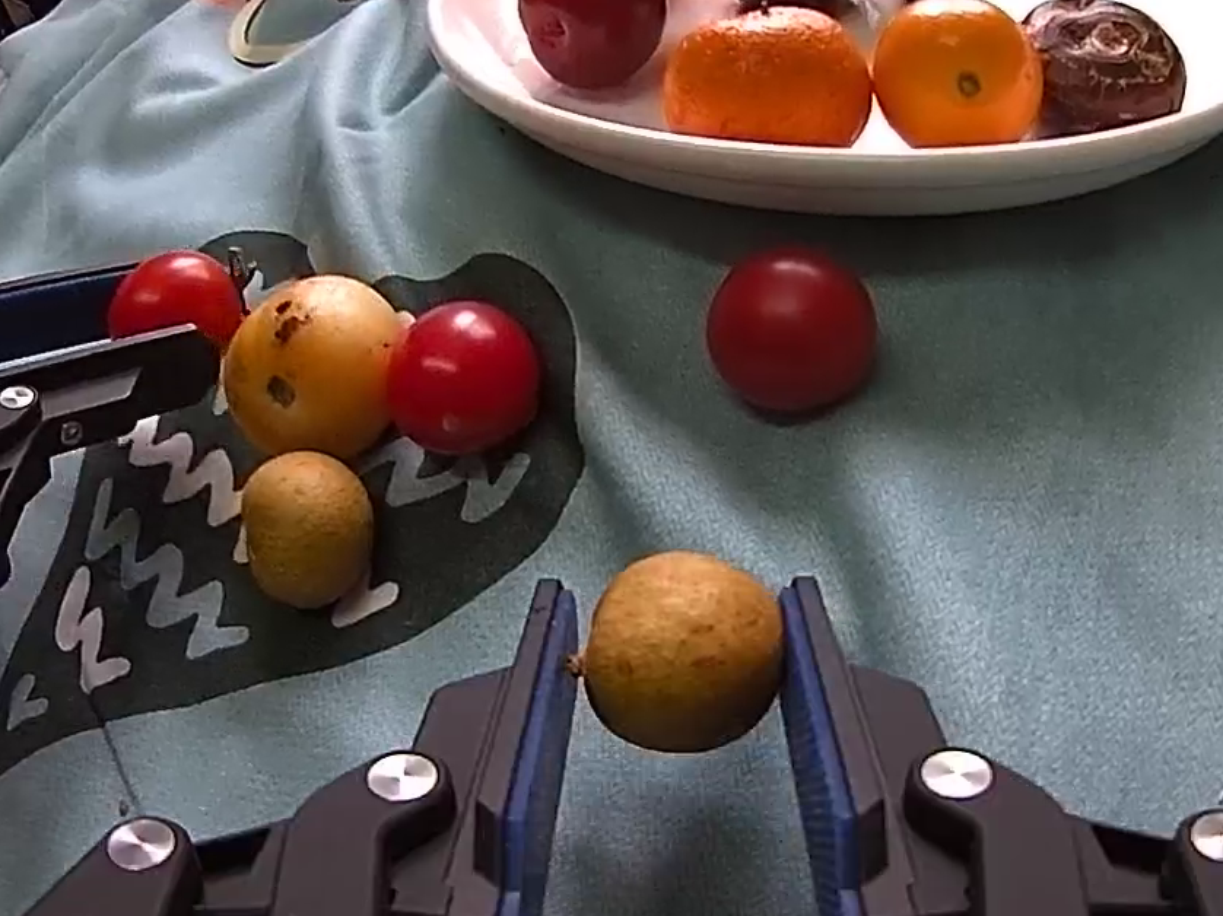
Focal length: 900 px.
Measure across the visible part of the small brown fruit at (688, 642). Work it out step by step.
True size ≈ 2.6 cm
Opposite edges: (654, 751), (715, 558)
Size in the image = √((715 − 654)² + (751 − 558)²) = 202 px
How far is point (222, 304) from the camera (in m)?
0.179
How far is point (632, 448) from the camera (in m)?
0.158
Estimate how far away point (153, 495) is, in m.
0.180
